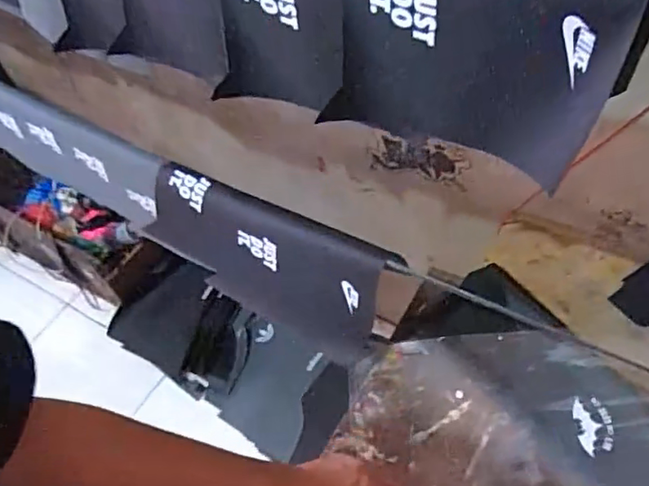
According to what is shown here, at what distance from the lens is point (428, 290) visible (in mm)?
827

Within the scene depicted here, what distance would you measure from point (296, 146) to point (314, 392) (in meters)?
0.682

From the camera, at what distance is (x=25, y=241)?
1760mm

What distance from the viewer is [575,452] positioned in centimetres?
66.5

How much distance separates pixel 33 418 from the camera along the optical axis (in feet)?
1.496

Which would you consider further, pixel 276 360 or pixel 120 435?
pixel 276 360

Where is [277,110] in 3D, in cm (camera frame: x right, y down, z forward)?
(-9.1, -26.0, 116.4)

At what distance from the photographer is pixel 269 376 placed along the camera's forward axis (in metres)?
1.546

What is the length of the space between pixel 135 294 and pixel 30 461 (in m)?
1.221

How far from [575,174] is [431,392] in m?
0.377

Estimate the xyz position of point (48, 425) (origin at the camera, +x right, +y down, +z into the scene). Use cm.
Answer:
(-21.8, 14.6, 46.0)

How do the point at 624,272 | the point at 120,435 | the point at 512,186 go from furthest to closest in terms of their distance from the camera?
the point at 512,186 > the point at 624,272 > the point at 120,435

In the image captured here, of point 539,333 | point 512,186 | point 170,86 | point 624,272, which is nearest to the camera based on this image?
point 539,333

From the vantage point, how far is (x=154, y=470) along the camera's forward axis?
487 mm

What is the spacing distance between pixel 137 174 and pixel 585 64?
70.5cm

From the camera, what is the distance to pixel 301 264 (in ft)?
2.543

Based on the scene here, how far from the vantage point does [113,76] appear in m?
1.479

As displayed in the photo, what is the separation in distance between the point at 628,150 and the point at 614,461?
397 mm

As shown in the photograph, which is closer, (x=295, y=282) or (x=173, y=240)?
(x=295, y=282)

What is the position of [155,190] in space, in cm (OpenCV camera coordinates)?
(-25.9, -7.9, 91.3)

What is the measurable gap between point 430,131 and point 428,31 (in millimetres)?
96

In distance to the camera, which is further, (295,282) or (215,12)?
(295,282)

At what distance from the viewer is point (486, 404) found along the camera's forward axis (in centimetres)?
71.9
